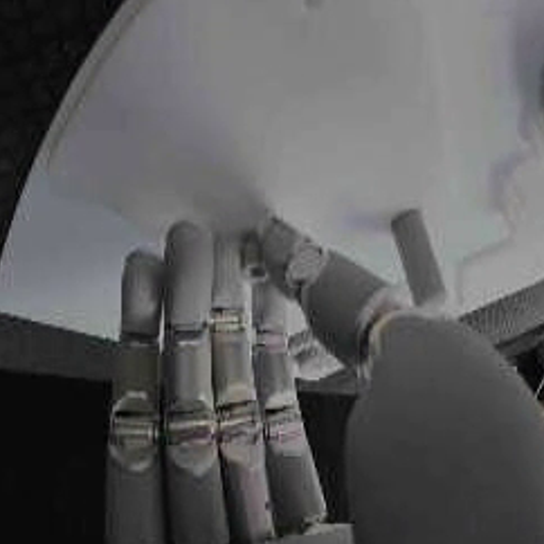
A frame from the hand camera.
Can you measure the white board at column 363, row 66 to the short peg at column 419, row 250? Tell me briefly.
approx 6.5 cm
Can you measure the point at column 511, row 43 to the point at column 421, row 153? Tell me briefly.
approx 4.9 cm
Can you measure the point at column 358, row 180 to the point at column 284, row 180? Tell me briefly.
approx 3.0 cm
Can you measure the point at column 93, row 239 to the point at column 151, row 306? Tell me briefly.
approx 4.1 cm
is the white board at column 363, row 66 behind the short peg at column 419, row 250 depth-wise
No.
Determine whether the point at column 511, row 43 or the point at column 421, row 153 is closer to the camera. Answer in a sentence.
It's the point at column 511, row 43.
